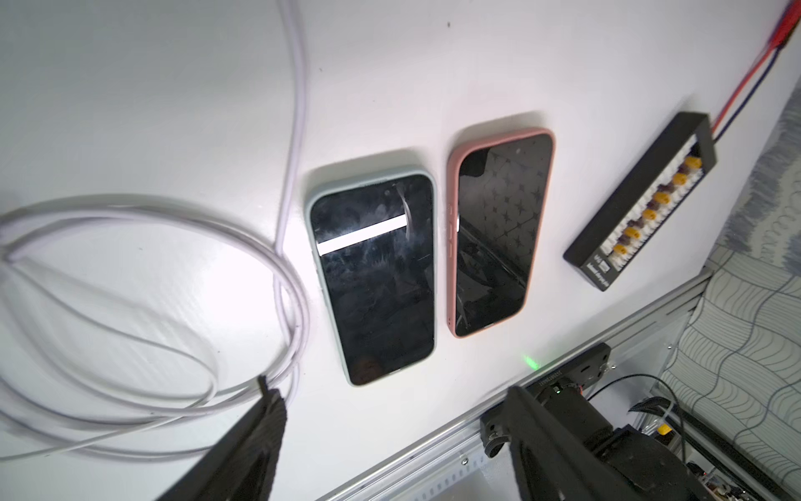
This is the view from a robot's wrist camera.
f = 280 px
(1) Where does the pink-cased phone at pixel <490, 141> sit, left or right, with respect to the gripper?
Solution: right
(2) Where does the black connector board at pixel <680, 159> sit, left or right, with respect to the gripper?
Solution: right
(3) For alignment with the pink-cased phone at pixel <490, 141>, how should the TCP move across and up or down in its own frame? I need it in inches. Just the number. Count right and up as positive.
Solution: 2.0, 2.6
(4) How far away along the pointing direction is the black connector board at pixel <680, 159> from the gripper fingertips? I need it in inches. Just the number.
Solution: 6.1
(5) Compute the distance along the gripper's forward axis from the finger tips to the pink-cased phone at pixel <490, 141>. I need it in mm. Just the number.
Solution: 99
